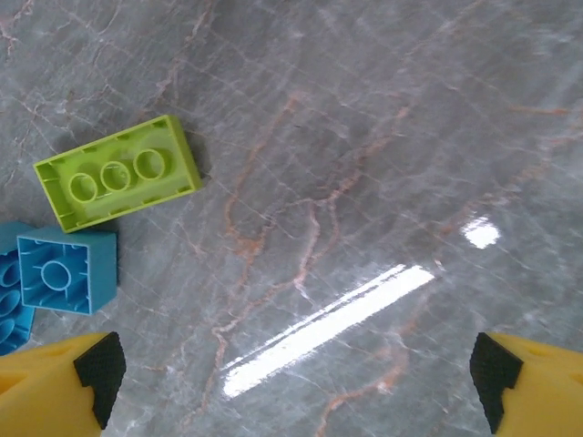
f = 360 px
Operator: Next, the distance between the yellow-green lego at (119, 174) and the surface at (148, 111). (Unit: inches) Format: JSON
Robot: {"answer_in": 1.2}
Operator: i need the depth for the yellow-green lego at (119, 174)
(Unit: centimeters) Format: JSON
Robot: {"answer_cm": 15.0}
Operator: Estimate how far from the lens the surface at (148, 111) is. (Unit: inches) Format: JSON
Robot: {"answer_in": 6.0}
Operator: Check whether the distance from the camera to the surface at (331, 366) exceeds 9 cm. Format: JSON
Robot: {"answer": true}
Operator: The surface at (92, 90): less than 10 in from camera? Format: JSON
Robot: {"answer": true}
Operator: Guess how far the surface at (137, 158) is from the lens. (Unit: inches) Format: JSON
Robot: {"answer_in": 5.6}
